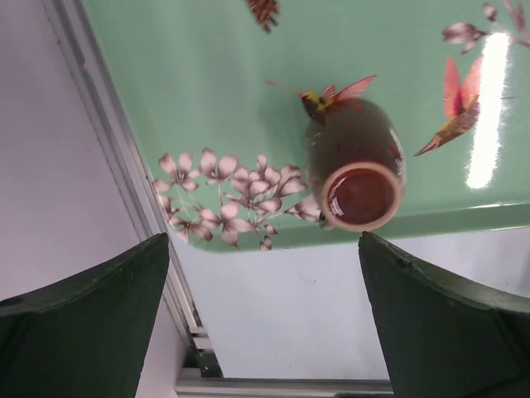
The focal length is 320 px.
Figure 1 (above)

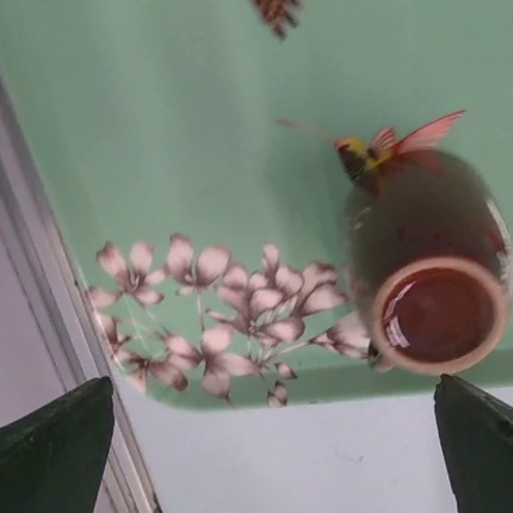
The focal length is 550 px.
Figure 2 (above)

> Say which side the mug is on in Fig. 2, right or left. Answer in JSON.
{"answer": "right"}
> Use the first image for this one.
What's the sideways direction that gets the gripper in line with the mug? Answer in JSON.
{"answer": "right"}
